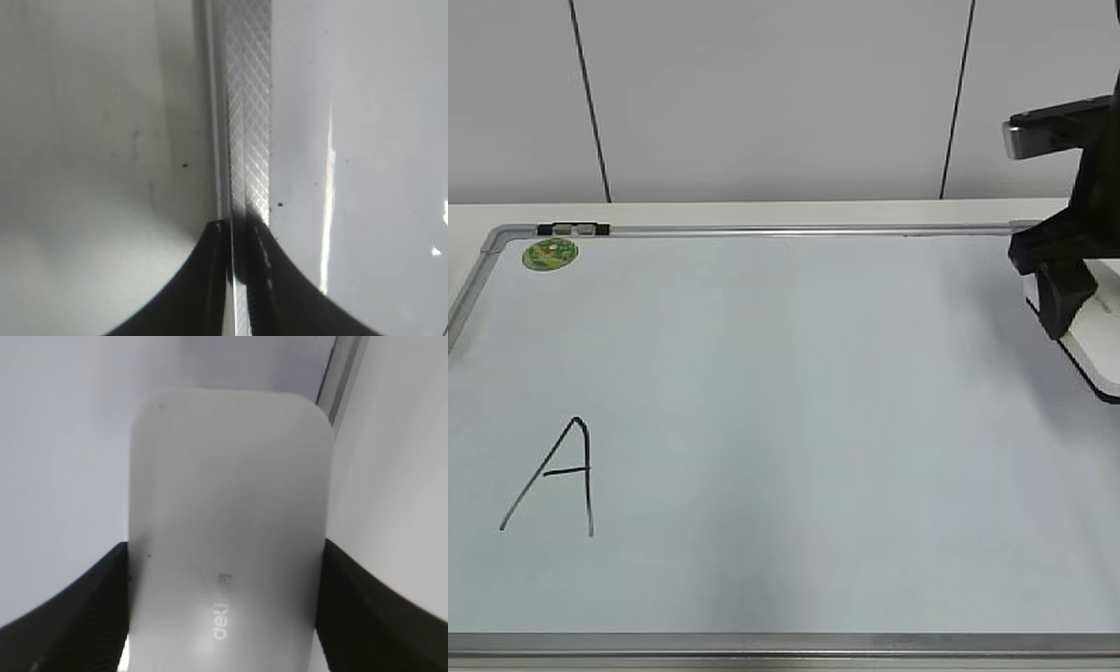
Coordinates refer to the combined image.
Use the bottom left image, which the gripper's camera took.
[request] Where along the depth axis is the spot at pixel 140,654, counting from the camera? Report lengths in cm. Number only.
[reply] 10.8
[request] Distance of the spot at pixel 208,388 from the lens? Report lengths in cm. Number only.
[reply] 19.6
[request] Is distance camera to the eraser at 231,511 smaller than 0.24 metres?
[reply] yes
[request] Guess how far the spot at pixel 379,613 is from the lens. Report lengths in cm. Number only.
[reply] 7.6
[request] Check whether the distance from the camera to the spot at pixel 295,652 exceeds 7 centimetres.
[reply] yes
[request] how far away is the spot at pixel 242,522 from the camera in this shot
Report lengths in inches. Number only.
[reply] 4.0
